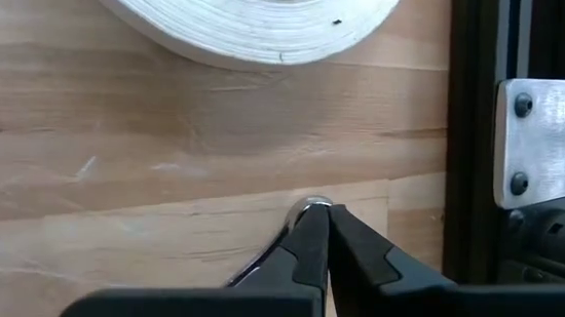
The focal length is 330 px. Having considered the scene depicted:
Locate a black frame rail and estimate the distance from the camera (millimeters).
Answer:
(472, 130), 136 millimeters

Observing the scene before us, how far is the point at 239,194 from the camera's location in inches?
4.40

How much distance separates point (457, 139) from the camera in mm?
140

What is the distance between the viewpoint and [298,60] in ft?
0.32

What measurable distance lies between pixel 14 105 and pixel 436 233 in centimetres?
15.7

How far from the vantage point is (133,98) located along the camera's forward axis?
9.7 cm

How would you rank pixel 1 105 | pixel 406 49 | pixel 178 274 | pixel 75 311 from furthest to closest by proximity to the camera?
pixel 406 49
pixel 178 274
pixel 1 105
pixel 75 311

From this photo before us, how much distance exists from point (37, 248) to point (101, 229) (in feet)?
0.05

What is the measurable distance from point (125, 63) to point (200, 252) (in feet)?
0.20

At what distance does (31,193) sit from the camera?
0.295ft

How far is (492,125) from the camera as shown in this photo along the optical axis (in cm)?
12.7

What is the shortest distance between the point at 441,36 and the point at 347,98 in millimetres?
54

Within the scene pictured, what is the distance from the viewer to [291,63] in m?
0.10

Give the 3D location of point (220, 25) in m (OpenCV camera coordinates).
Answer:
(-0.016, -0.035, 0.089)

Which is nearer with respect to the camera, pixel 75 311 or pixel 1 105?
pixel 75 311

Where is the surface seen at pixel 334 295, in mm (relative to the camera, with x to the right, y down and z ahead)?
(14, 38, 91)

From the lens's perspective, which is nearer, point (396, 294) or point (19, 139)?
point (396, 294)

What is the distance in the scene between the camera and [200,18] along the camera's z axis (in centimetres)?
8.6
